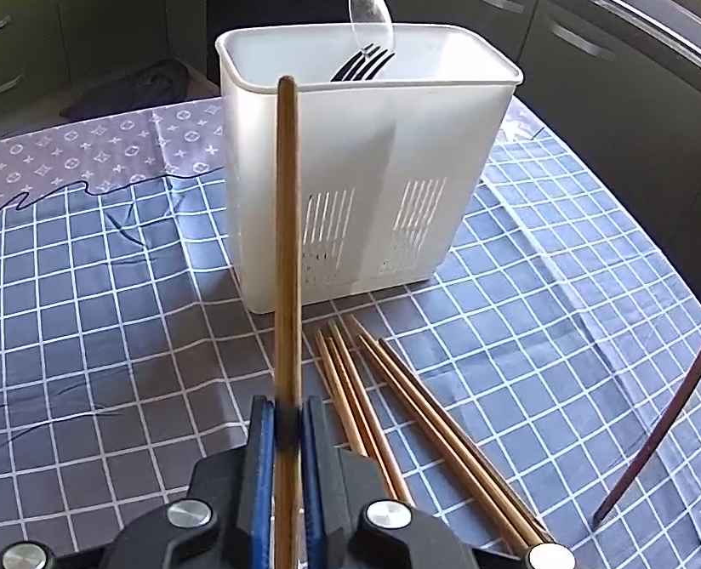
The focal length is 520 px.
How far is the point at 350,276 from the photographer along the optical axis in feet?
1.043

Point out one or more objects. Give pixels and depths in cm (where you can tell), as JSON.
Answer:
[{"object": "table", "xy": [51, 323], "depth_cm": 28.7}, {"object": "spoon", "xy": [372, 6], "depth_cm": 23.0}, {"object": "white utensil holder", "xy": [366, 170], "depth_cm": 24.9}, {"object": "light wooden chopstick", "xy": [287, 238]}, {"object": "fork", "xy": [361, 61], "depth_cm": 25.8}]

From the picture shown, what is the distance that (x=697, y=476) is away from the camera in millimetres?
289

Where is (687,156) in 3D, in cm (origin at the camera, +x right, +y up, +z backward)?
(56.3, 20.6, -71.5)

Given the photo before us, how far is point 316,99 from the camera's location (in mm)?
203

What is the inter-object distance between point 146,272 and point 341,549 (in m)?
0.289

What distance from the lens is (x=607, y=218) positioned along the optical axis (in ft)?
1.463

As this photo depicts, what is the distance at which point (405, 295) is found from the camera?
347mm

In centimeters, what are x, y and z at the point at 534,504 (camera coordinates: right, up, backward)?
(10.7, -12.3, -26.5)

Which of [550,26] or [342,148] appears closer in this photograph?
[342,148]

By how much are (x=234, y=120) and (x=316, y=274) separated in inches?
4.44

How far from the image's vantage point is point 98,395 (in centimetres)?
26.4

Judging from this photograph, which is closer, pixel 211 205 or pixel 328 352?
pixel 328 352

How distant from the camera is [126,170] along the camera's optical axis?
384 mm

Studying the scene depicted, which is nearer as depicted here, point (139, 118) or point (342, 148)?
point (342, 148)

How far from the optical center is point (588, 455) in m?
0.290

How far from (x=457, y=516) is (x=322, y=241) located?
6.49 inches

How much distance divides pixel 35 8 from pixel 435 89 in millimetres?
1624
